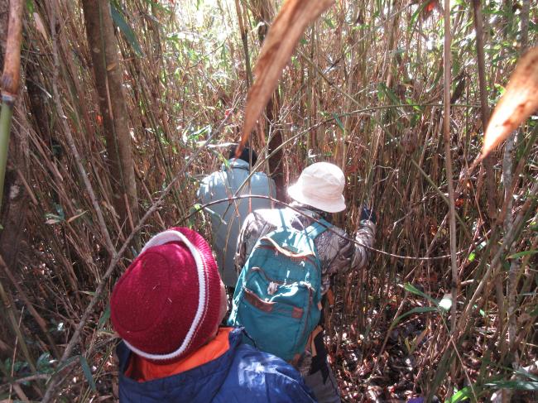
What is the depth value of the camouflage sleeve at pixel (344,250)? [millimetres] I'd estimate 2072mm.
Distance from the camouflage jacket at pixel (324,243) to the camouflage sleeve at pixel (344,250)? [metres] Approximately 0.086m.
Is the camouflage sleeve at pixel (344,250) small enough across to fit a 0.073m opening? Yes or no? No
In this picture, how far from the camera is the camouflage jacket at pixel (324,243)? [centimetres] It's about 203.6cm away.
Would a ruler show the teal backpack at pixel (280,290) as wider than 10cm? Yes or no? Yes
